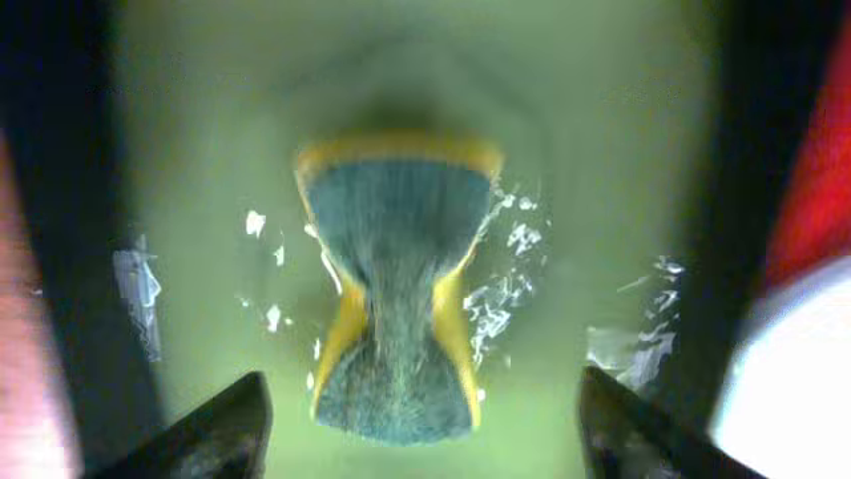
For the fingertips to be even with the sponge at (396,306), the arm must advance 3.3 centimeters.
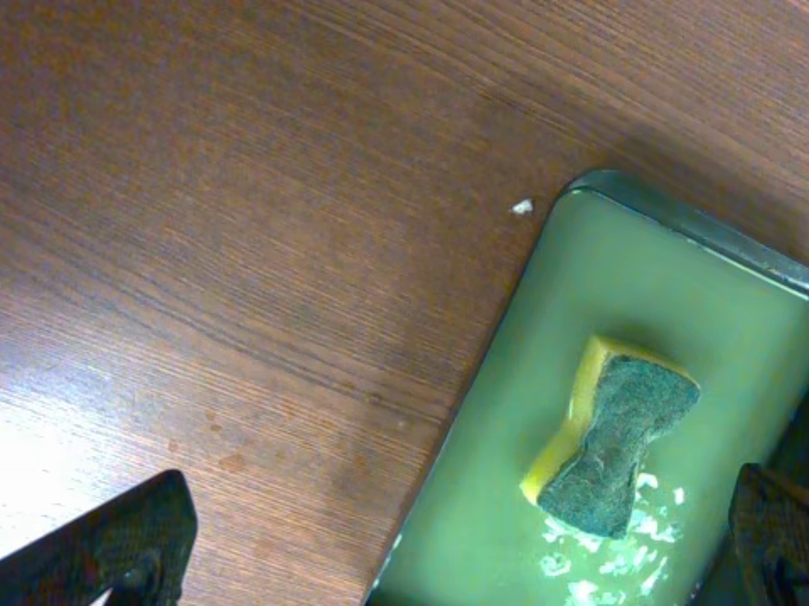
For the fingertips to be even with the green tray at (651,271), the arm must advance 18.8 centimeters.
